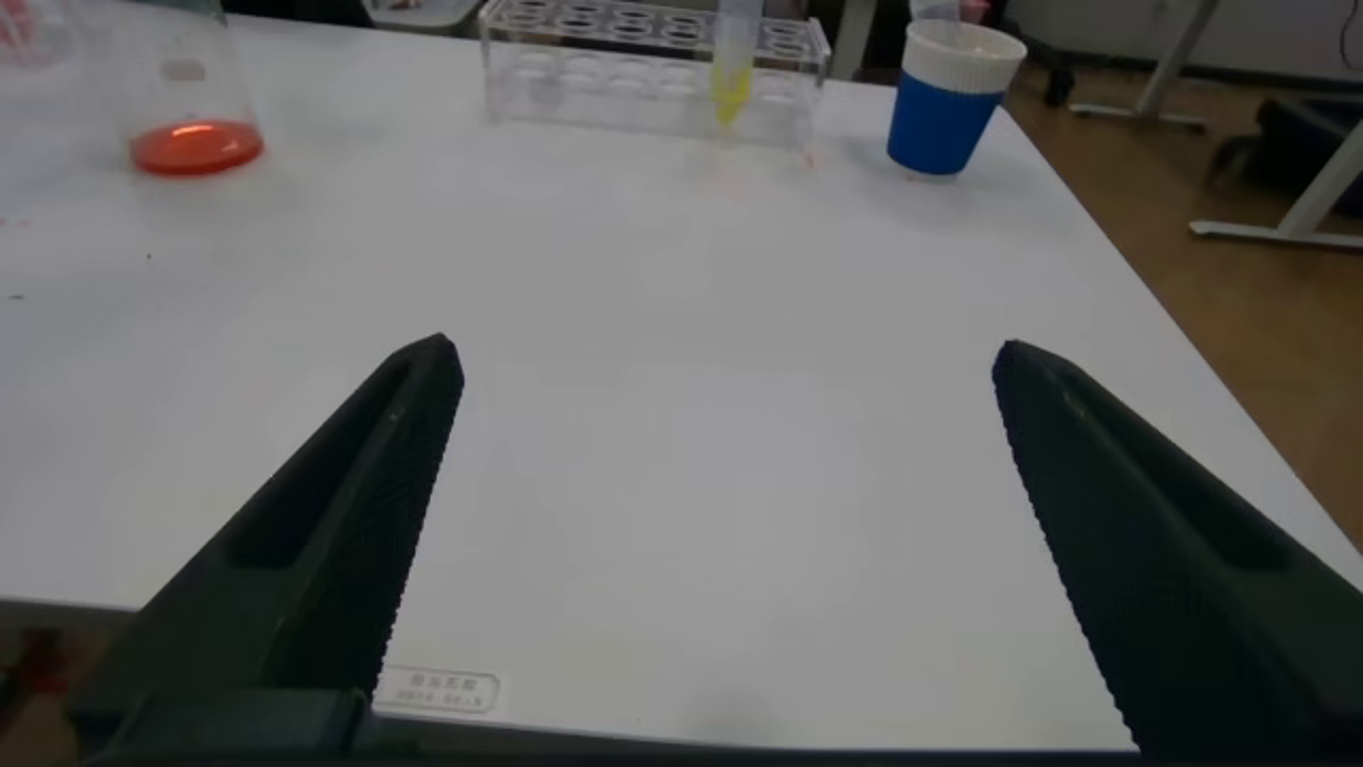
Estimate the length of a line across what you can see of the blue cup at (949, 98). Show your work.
Physical span ≈ 6.4 cm
Edge pixels: (899, 90), (996, 107)
Apparent span = √((996 − 899)² + (107 − 90)²) = 98 px
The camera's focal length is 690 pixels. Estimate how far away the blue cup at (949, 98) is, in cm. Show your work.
Depth = focal length × physical span / apparent span = 690 × 6.4 / 98 = 45.1 cm
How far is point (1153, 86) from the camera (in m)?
2.591
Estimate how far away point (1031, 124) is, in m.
2.553
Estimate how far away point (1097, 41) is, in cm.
309.2
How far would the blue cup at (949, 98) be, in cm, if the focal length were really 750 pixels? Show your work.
Depth = focal length × physical span / apparent span = 750 × 6.4 / 98 = 49.0 cm
